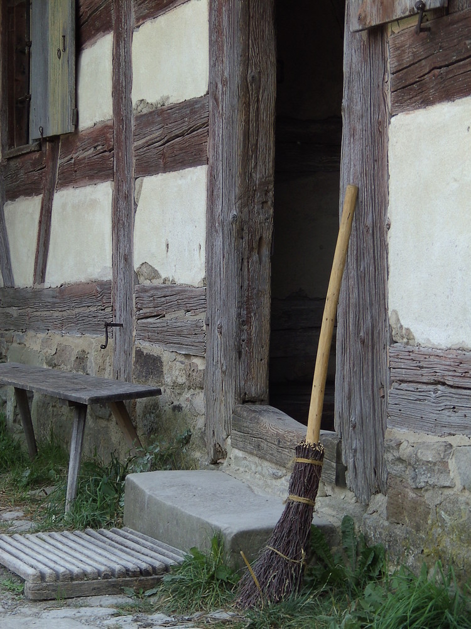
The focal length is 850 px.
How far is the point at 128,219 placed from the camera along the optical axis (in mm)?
4832

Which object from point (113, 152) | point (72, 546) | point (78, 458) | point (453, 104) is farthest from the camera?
point (113, 152)

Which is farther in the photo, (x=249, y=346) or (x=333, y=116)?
(x=333, y=116)

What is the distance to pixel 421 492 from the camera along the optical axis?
9.34ft

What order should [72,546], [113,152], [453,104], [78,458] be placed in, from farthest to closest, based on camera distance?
1. [113,152]
2. [78,458]
3. [72,546]
4. [453,104]

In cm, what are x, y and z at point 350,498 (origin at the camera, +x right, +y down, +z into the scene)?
(43, 69, 320)

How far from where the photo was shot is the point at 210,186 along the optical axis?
4109mm

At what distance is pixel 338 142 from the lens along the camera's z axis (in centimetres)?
519

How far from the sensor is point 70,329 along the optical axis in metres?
5.56

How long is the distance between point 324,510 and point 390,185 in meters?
1.26

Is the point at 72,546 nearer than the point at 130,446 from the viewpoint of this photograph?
Yes

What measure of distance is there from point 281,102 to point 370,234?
7.41 feet

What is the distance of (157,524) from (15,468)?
208 cm

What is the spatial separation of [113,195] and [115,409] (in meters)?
1.32

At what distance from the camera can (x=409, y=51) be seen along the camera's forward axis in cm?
290

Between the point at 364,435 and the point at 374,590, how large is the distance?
22.2 inches

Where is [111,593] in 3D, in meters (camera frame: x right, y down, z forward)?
(-0.46, 1.02, 3.13)

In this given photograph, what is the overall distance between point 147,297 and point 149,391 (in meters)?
0.64

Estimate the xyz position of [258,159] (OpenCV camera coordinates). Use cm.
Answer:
(11, -72, 396)

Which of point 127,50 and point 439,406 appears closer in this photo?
point 439,406

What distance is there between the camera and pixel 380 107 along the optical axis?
305 cm

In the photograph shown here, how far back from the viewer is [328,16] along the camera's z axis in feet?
17.1

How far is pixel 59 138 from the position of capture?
570 centimetres
